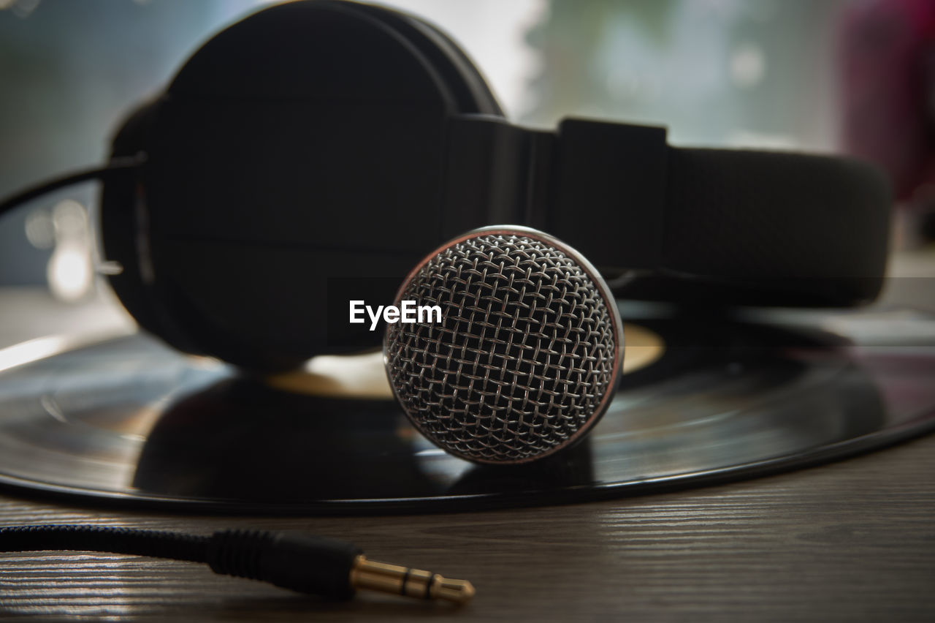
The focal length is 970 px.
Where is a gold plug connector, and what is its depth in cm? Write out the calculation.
Position in the image: (407, 582)
Endpoints: (350, 570), (473, 594)
Size in pixels = √((473 − 350)² + (594 − 570)²) = 125 px
Physical size ≈ 1.4 cm
Depth = focal length × physical size ÷ size in pixels = 970 × 1.4 ÷ 125 = 10.9 cm
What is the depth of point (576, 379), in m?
0.14
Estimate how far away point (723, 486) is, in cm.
14.2
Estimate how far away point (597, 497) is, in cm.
13.6
